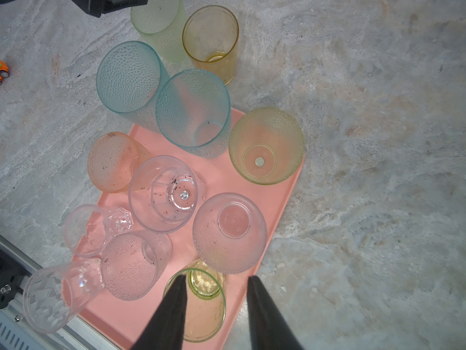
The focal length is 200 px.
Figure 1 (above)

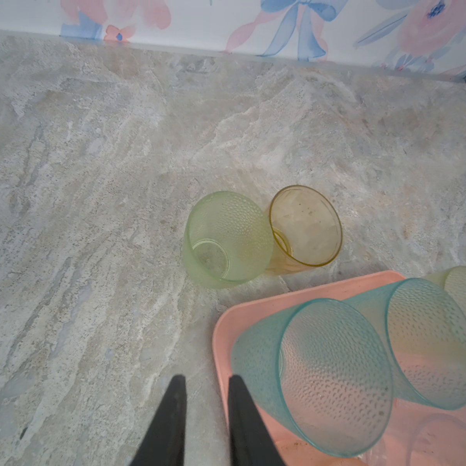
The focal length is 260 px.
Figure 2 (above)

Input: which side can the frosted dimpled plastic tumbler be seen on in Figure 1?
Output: left
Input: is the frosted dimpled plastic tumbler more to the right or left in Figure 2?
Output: right
